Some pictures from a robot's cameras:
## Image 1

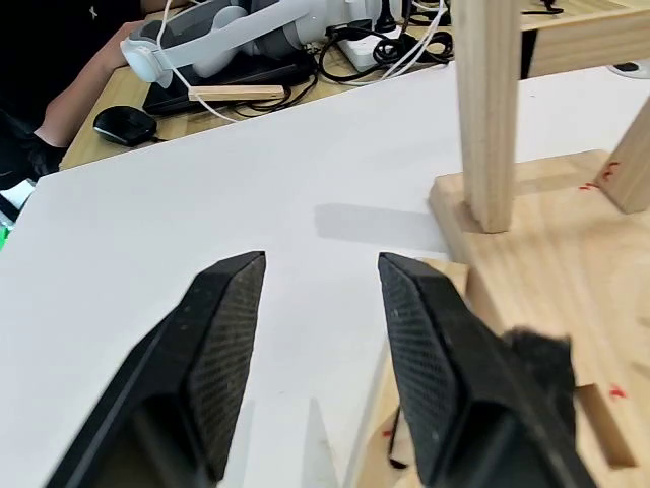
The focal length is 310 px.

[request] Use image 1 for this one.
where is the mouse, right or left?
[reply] Left.
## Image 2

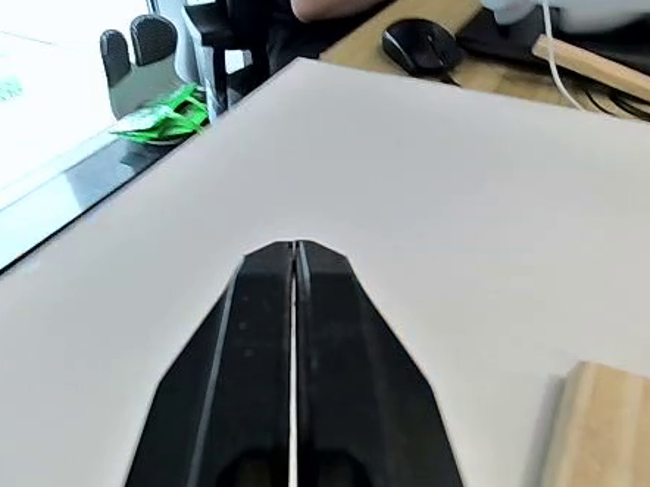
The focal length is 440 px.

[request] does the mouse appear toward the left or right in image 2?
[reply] Right.
